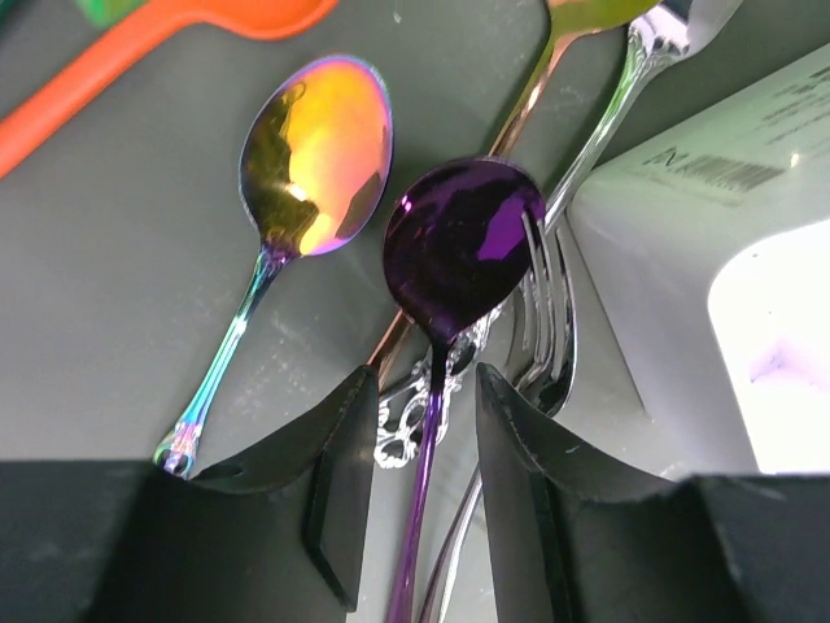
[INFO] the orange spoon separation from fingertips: 110 mm.
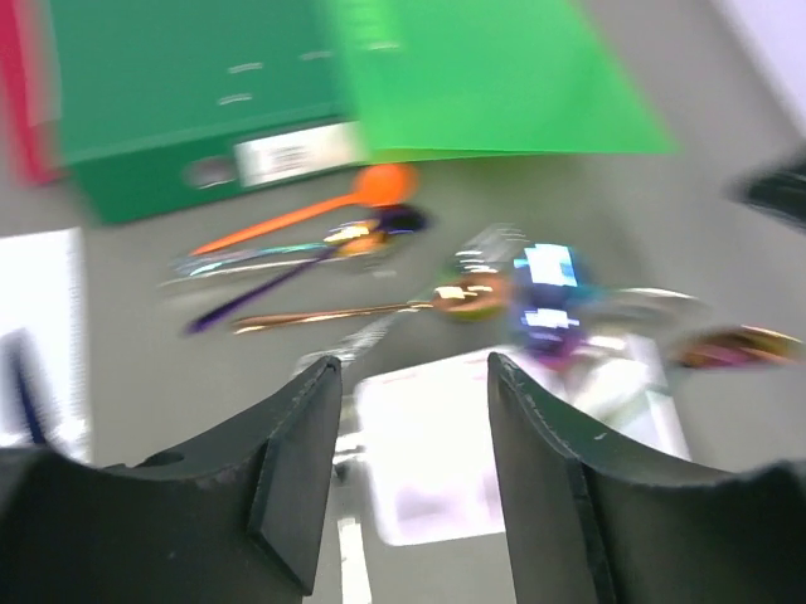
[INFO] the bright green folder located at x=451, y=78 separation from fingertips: 289 mm.
